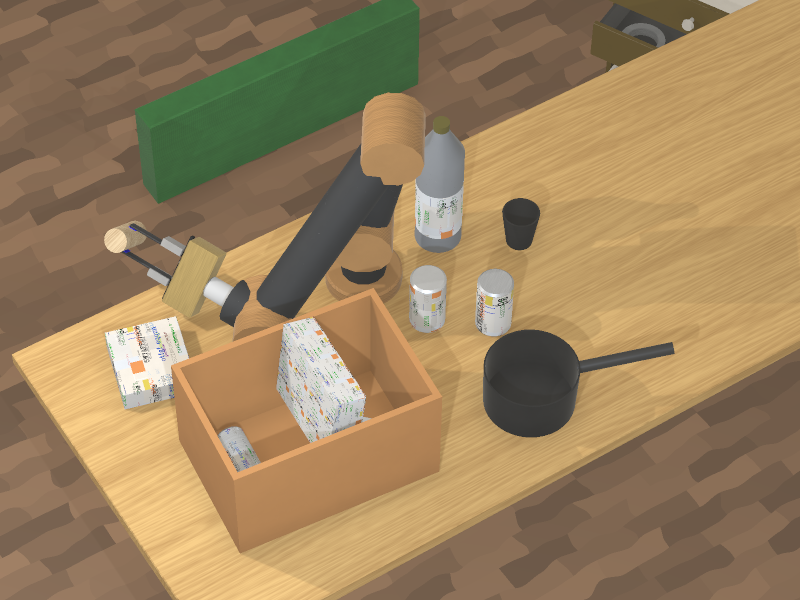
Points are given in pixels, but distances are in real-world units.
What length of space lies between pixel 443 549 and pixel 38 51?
1.778m

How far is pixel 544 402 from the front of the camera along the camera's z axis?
4156mm

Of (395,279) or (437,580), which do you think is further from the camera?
(437,580)

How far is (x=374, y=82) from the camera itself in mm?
5700

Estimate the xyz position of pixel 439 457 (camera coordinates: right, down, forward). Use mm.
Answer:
(68, 272, 4032)

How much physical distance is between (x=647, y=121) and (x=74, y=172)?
1634 millimetres

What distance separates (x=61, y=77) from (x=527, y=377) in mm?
2065

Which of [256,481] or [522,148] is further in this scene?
[522,148]

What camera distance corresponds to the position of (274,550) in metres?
3.963

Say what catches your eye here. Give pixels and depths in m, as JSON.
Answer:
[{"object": "box", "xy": [146, 360], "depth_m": 4.158}, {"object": "cylinder", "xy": [123, 237], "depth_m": 4.210}]

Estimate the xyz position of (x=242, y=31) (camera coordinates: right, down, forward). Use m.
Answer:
(-0.399, -0.680, 5.920)

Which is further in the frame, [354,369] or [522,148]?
[522,148]

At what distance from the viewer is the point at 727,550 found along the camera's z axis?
4.964 meters

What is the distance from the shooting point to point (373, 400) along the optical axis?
13.638 feet

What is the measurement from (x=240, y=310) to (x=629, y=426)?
2.366 feet

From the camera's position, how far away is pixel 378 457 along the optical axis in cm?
394.0

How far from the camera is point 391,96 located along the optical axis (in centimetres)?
402.2

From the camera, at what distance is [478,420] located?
4135 millimetres
